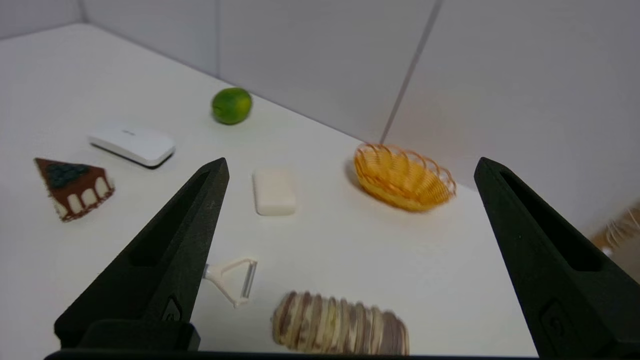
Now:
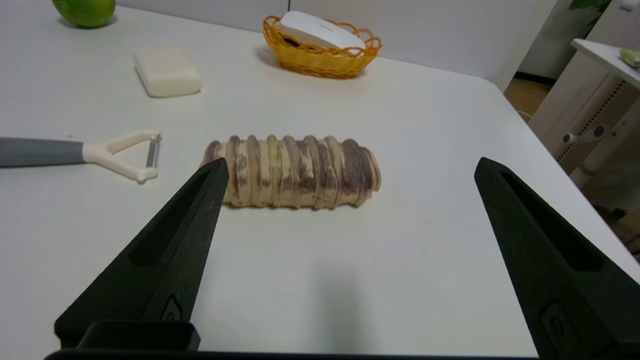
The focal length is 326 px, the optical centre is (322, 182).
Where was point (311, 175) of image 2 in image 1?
[352, 349]
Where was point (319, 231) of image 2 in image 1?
out of view
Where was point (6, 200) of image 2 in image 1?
hidden
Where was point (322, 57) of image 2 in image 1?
[400, 196]
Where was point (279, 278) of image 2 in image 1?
out of view
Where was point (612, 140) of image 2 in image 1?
out of view
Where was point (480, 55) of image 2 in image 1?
[562, 208]
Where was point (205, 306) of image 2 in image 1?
out of view
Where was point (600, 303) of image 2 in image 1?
on the gripper
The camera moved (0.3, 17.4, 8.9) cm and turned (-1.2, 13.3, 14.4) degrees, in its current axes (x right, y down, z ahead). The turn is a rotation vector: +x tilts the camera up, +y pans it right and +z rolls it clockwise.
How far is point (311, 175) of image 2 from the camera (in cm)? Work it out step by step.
In image 1: (352, 349)
Lens distortion: small
Without the rotation = (352, 349) rotated by (1.2, -13.3, -14.4) degrees = (316, 336)
Parallax in y = 336 - 175 = 161 px
Pixels from centre = 336 - 182 = 154 px
Depth = (focal length * move down - pixels from centre * move ahead) / parallax = (326 * 17.4 - 154 * 8.9) / 161 = (5672.4 - 1370.6) / 161 = 4301.8 / 161 = 26.7 cm
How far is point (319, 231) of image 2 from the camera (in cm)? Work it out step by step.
In image 1: out of view, so can't triangulate
Depth by eye ≈ 26.6 cm
